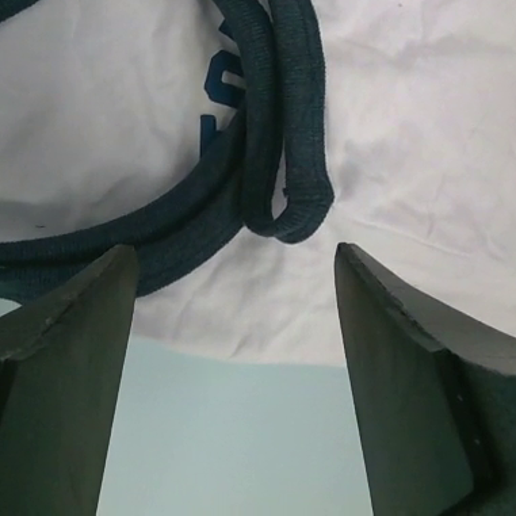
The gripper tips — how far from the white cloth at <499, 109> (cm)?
16.4 centimeters
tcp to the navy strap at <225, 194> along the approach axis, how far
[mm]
44 millimeters
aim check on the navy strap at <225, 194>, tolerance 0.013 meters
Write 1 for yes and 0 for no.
0
